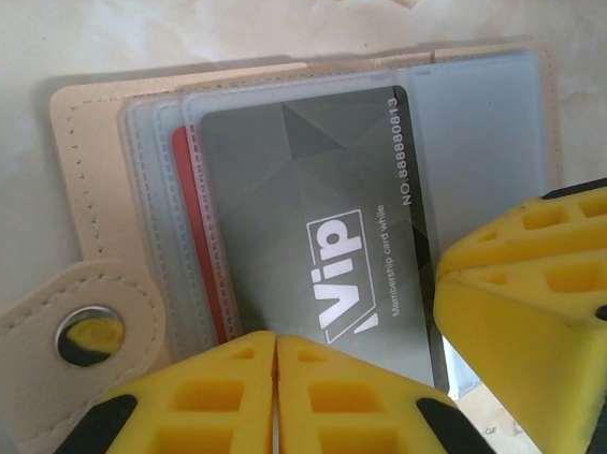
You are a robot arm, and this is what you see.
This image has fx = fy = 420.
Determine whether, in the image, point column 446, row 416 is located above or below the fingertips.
In the image, point column 446, row 416 is below the fingertips.
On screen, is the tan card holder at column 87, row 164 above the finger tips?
Yes.
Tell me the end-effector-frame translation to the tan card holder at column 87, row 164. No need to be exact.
4 centimetres left, 4 centimetres up, 1 centimetre forward.
